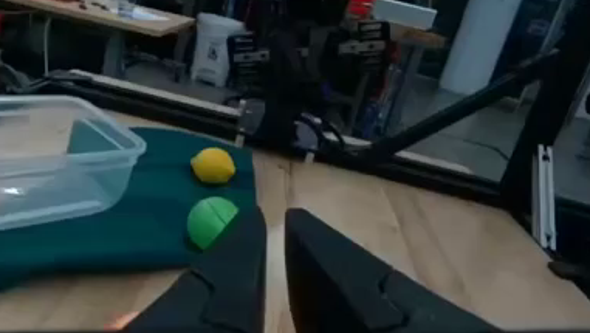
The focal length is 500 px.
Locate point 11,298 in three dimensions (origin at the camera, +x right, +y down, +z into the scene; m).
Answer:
(-0.201, 0.094, 0.336)

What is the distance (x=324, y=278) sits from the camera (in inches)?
3.08

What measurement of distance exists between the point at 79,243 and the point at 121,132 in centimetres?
12.5

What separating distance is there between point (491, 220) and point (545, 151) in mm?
129

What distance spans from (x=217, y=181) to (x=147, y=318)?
54.0 centimetres

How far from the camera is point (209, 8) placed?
177.68 inches

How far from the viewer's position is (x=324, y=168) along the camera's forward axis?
77.1 cm

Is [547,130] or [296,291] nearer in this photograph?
[296,291]

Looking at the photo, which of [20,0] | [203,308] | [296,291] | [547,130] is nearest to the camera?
[203,308]

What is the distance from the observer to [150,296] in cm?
38.5

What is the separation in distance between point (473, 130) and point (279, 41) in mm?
4695

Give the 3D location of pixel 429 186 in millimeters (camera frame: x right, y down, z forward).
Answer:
(206, 31, 815)

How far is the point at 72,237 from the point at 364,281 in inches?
15.32

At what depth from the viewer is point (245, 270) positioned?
75mm

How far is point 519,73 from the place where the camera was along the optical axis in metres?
0.757

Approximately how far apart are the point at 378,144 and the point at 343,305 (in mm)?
742

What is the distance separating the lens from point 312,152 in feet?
2.568

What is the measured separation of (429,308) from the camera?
0.067 meters

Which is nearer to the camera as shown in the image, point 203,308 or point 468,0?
point 203,308

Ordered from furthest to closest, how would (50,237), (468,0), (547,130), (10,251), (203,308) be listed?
(468,0) > (547,130) > (50,237) > (10,251) > (203,308)

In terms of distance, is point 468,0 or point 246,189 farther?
point 468,0

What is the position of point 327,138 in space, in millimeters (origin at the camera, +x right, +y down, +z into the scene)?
(50, -46, 835)

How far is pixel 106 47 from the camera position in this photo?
2.749 meters
